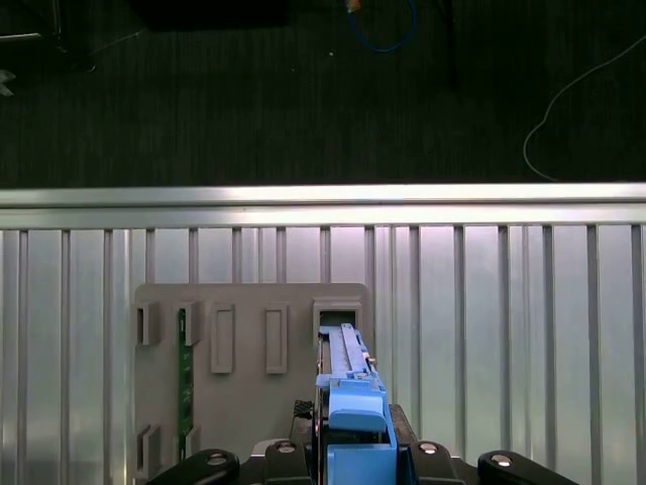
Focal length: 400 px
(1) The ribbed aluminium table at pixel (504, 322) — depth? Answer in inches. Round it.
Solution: 14
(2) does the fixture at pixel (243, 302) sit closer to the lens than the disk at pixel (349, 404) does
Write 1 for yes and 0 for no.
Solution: 0
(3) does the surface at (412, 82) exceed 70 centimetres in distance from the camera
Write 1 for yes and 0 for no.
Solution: 1
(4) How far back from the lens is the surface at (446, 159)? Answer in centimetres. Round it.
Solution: 115
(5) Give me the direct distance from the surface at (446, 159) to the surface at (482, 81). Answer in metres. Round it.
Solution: 0.25
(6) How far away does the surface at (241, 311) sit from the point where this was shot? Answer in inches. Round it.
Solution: 14
